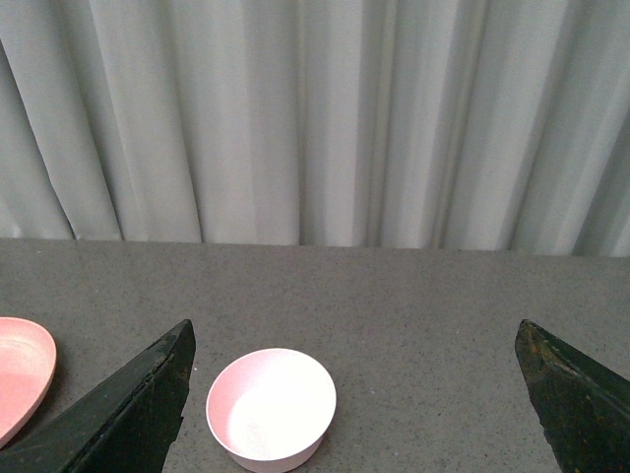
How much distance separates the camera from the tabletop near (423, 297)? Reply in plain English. 575mm or so.
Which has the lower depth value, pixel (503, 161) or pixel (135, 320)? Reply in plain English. I'd say pixel (135, 320).
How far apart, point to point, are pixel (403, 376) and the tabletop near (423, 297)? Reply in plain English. Somewhere around 155mm.
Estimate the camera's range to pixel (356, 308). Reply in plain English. Looks like 551mm.
